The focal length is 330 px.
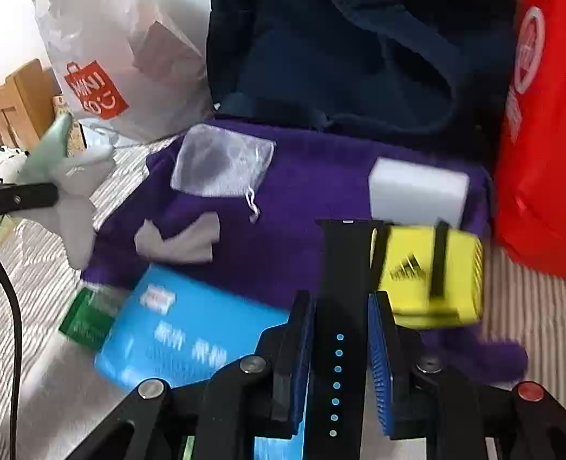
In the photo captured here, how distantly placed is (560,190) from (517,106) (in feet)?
0.338

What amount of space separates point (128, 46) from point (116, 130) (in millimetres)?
140

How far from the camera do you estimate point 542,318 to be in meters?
0.208

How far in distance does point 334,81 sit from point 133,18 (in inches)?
10.79

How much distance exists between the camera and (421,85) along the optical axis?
295mm

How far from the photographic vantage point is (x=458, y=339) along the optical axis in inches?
7.04

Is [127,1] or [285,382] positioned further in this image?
[127,1]

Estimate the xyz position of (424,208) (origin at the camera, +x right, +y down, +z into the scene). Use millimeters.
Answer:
(117, -18, 258)

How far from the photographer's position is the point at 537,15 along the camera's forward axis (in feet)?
0.572

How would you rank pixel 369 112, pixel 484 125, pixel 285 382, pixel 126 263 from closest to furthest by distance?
pixel 285 382 → pixel 126 263 → pixel 484 125 → pixel 369 112

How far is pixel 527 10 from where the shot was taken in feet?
0.651

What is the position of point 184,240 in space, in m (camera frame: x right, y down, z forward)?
(-0.091, 0.010, 0.297)

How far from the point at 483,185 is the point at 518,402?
262 millimetres

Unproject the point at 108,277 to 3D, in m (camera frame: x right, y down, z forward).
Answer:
(-0.174, 0.047, 0.296)

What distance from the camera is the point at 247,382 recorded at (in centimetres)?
7.6

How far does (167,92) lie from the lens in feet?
1.367

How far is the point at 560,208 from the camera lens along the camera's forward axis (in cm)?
18.3

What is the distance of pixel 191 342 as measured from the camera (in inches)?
7.23

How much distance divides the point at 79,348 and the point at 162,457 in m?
0.261

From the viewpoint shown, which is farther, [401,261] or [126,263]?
[126,263]

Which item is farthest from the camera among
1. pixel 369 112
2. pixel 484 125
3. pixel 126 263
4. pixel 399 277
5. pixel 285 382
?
pixel 369 112

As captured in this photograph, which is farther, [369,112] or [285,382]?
[369,112]

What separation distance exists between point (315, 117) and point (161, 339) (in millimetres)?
280
